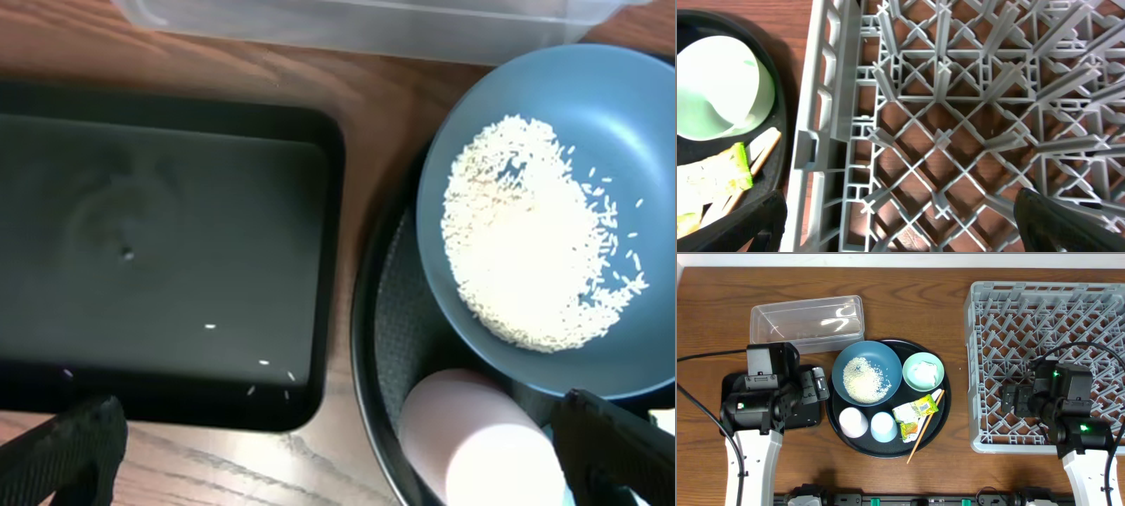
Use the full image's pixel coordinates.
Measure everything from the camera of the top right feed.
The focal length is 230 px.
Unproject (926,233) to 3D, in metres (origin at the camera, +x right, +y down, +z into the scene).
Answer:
(0.030, 0.116, 0.242)

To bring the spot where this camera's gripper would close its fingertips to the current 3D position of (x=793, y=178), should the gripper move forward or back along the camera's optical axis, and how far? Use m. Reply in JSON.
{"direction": "forward", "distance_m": 0.071}

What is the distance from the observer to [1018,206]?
88mm

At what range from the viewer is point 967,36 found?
0.260 metres

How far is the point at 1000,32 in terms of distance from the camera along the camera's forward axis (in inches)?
8.03

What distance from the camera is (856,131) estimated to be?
0.860ft

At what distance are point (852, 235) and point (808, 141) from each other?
12.9 centimetres

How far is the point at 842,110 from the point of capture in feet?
0.756

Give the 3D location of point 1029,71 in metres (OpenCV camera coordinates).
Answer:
(0.140, -0.058, 0.242)

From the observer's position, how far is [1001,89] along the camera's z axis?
0.201 m

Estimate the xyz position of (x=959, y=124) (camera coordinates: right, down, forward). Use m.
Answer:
(0.062, -0.001, 0.234)

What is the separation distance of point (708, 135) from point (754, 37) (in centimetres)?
13.2

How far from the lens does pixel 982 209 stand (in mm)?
225

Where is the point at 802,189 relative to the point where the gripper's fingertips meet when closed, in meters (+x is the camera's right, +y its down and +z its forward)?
(-0.072, 0.013, 0.074)

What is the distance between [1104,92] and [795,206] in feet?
0.945

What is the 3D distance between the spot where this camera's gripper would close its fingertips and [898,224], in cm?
17.0

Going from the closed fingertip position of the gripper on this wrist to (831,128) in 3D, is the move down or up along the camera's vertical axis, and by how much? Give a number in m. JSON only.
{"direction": "up", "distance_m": 0.031}

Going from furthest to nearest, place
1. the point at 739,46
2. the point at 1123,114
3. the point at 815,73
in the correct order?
the point at 739,46, the point at 1123,114, the point at 815,73

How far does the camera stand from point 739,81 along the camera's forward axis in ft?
0.946

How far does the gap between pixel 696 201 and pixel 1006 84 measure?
1.169 ft

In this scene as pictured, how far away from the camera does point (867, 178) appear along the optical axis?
256mm

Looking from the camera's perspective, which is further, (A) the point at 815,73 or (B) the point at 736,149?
(B) the point at 736,149

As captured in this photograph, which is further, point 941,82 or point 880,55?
point 880,55

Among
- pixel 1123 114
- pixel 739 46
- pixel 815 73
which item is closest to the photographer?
pixel 815 73

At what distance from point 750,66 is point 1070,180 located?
0.385 metres

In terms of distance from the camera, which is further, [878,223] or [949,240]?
[878,223]

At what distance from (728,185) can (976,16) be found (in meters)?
0.353
